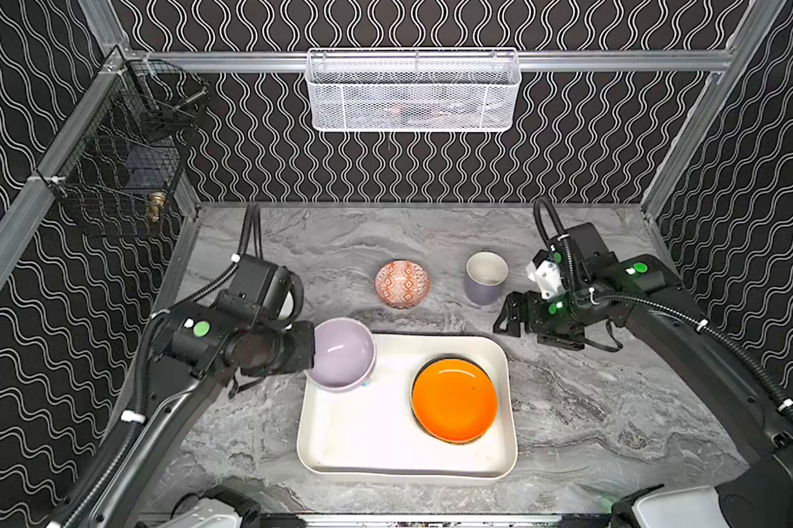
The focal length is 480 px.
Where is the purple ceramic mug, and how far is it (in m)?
(486, 272), 1.050 m
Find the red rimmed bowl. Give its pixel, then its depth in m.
(405, 285), 1.056 m
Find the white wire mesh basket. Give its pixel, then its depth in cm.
(412, 90), 61.7 cm
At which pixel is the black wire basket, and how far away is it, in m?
(126, 164), 0.925 m
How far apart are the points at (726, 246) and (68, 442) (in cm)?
127.8
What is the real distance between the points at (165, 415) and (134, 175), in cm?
65.2
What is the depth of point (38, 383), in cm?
73.7
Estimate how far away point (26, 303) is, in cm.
70.9
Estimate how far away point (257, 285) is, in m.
0.536
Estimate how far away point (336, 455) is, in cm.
84.4
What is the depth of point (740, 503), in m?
0.454
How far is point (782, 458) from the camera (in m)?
0.402
